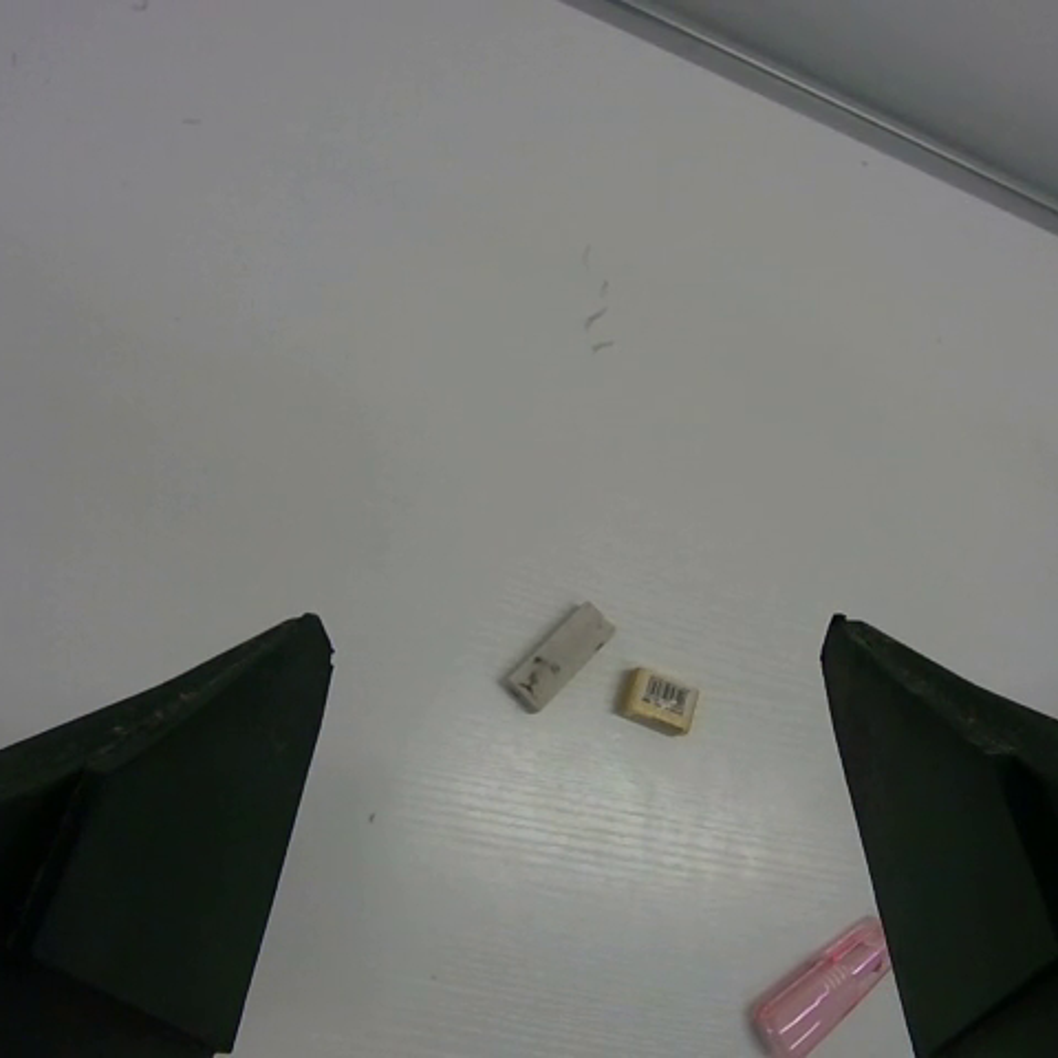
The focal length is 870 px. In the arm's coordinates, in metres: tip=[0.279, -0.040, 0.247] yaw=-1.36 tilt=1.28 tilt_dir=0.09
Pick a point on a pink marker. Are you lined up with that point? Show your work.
Pink marker: at (816, 997)
Spot straight below the gripper: (383, 781)
Offset right in the picture ≈ 0.201 m
Offset up in the picture ≈ -0.090 m
Picture right, in the arm's axes = (cos(yaw), sin(yaw)) = (cos(-1.36), sin(-1.36)) = (0.209, -0.978)
Picture up, in the arm's axes = (-sin(yaw), cos(yaw)) = (0.978, 0.209)
Move = offset right × picture right + offset up × picture up = 0.201 × (0.209, -0.978) + (-0.090) × (0.978, 0.209) = (-0.046, -0.215) m
Target = tip + move = (0.279, -0.040) + (-0.046, -0.215) = (0.233, -0.255) m
Length of the move = √((-0.046)² + (-0.215)²) = 0.220 m
Lined up (within 0.02 m)? 0.220 ≥ 0.02, so no
